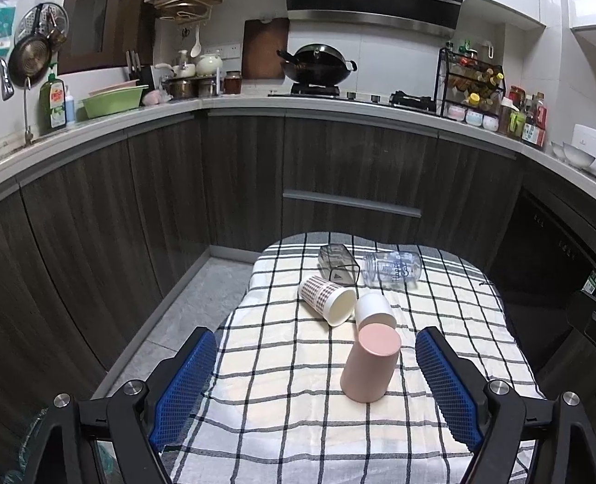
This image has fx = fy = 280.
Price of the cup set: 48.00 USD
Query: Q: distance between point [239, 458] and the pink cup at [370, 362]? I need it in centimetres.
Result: 20.5 centimeters
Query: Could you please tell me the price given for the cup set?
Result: The price given for the cup set is 48.00 USD.
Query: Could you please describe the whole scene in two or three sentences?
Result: This is a kitchen with dark wood-look cabinets and a pale curved counter holding cookware, bottles and a rack of jars. In the foreground, a checked cloth covers a surface with a pink cup, a white cup, a patterned paper cup and two clear containers on it. The two fingers of a gripper reach in from the bottom of the view.
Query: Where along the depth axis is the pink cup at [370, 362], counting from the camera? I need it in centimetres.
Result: 31.8 centimeters
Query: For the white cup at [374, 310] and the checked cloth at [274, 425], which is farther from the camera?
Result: the white cup
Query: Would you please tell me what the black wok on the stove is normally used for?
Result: It is normally used for cooking food, such as stir-frying.
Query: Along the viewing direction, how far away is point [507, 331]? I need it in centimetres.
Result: 45.9 centimeters
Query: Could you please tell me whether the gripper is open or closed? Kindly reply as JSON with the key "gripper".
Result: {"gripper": "open"}
